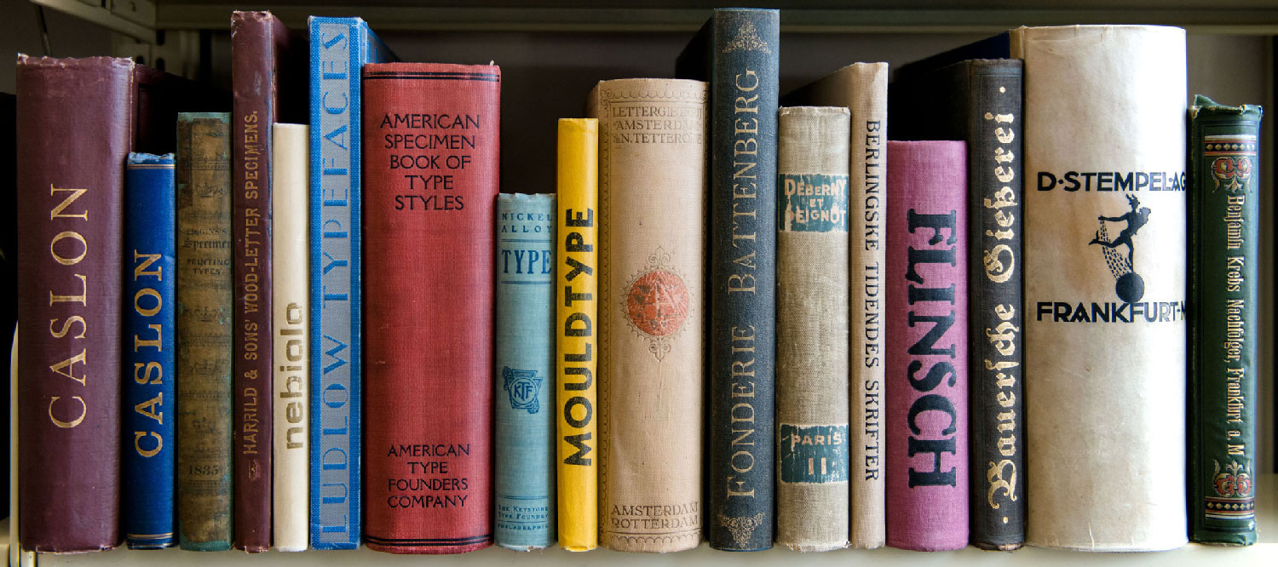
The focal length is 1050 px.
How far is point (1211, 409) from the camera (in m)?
0.576
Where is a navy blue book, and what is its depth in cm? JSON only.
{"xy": [336, 273], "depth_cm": 55.9}
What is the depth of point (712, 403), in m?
0.568
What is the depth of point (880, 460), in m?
0.571
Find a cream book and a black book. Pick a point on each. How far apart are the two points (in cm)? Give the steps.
Cream book: at (1103, 286), depth ≈ 56.3 cm
Black book: at (992, 260), depth ≈ 57.2 cm
Difference across the image ≈ 5.8 cm
Depth difference = 57.2 - 56.3 = 0.9 cm
Distance = √(difference across the image² + depth difference²) = √(5.8² + 0.9²) = 5.9 cm
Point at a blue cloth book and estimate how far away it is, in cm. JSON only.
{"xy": [740, 268], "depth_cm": 55.9}
